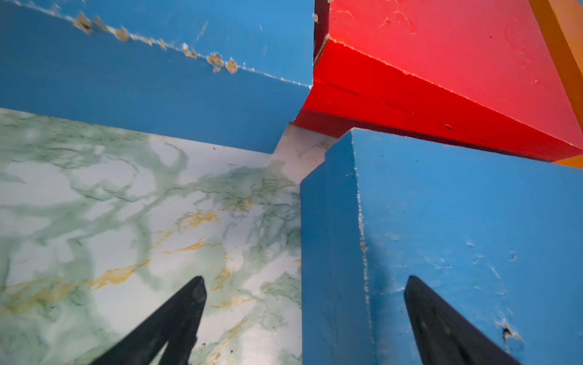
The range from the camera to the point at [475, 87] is 19.1 cm.
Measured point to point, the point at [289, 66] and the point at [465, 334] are 13.5 cm apart.
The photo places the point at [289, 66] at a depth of 12.4 cm.
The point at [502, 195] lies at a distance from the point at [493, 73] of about 13.5 cm.
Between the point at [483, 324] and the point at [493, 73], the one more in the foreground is the point at [483, 324].
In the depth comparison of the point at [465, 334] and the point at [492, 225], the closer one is the point at [465, 334].
